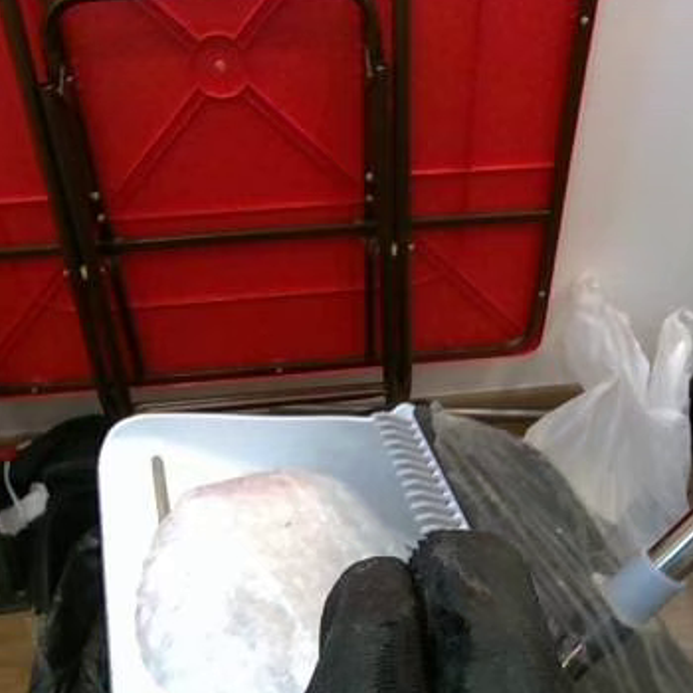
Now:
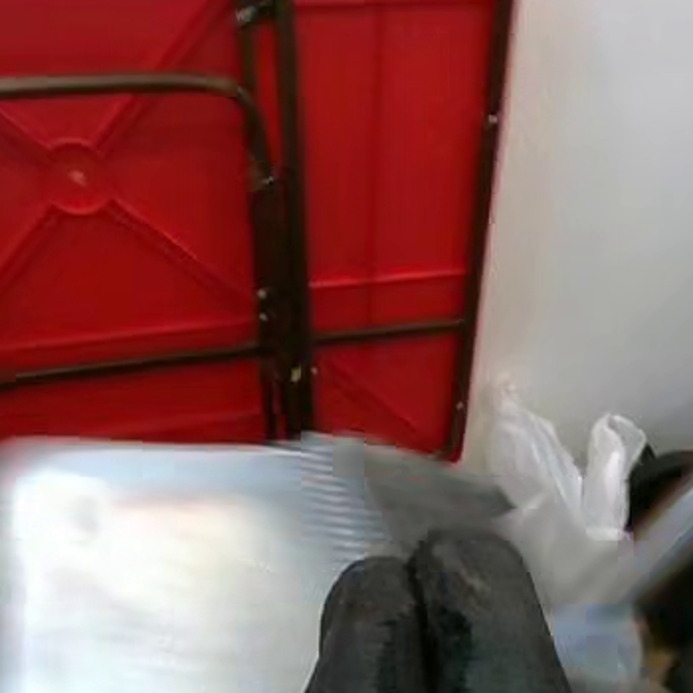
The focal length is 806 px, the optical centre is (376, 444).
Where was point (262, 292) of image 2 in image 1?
[369, 175]
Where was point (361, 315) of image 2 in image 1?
[456, 203]
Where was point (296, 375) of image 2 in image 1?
[394, 251]
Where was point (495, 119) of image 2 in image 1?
[588, 19]
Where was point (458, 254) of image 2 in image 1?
[547, 149]
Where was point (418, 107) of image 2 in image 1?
[518, 9]
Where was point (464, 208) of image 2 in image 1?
[555, 106]
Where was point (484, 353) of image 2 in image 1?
[569, 250]
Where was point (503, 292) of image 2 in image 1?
[591, 191]
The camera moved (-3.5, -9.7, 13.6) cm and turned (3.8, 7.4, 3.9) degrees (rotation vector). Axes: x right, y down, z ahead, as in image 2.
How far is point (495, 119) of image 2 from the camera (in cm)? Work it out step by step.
In image 1: (588, 19)
Lens distortion: small
With the camera's turn undone = (588, 19) rotated by (-3.8, -7.4, -3.9) degrees = (449, 84)
Disparity in x = 449 - 495 = -46 px
Pixels from centre = 449 - 376 = 73 px
Depth = (focal length · move right - pixels from centre · move ahead) / disparity = (806 · (-3.5) - 73 · 13.6) / (-46) = (-2821 - 992.8) / (-46) = -3813.8 / (-46) = 82.9 cm
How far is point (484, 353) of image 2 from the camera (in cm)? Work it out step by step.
In image 1: (569, 250)
Lens distortion: small
With the camera's turn undone = (569, 250) rotated by (-3.8, -7.4, -3.9) degrees = (449, 300)
Disparity in y = 300 - 353 = -53 px
Pixels from centre = 300 - 444 = -144 px
Depth = (focal length · move down - pixels from centre · move ahead) / disparity = (806 · (-9.7) - (-144) · 13.6) / (-53) = (-7818.2 - (-1958.4)) / (-53) = -5859.8 / (-53) = 110.6 cm
